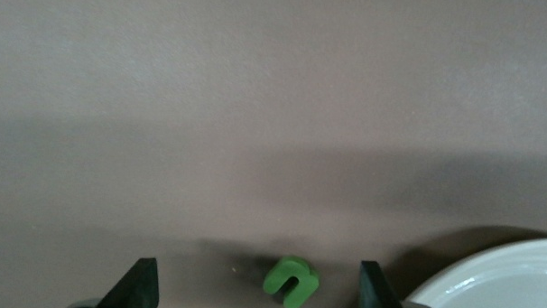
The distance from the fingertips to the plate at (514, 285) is 13.0 centimeters.
